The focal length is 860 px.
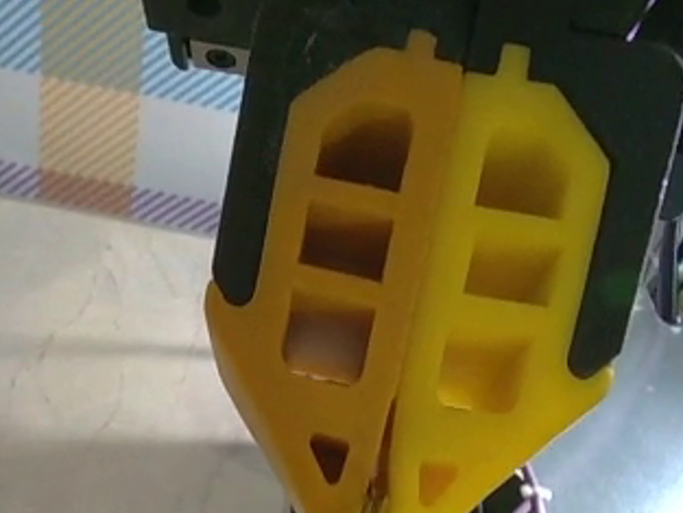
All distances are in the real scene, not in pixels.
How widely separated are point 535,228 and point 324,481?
4.0cm

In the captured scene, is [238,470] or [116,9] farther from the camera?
[116,9]

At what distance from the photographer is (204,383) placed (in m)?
0.564

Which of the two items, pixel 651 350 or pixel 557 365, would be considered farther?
pixel 651 350

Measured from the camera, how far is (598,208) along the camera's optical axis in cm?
10.6

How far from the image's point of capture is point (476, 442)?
10.5 centimetres

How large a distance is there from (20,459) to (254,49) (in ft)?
1.417

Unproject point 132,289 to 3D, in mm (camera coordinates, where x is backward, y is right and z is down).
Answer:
(-631, -157, 25)

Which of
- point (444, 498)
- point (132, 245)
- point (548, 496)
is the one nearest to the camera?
point (444, 498)

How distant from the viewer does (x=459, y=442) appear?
4.11 inches

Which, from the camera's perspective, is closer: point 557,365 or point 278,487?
point 557,365

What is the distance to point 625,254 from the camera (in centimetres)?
10.6

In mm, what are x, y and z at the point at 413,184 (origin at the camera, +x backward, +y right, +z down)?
(-105, 8, -8)

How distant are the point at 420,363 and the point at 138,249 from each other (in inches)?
23.53

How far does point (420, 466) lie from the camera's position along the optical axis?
0.104 metres

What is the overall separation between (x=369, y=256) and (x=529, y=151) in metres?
0.023

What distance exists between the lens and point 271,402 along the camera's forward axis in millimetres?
104

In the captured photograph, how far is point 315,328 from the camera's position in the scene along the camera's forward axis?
0.108 meters

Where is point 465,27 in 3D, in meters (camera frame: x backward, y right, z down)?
(-0.109, 0.015, -0.027)

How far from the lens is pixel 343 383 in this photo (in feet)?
0.352

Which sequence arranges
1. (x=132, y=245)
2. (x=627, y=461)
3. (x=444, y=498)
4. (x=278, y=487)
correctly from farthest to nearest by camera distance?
(x=132, y=245)
(x=627, y=461)
(x=278, y=487)
(x=444, y=498)

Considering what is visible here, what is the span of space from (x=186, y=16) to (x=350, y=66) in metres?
0.045

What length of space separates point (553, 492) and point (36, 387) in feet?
1.106
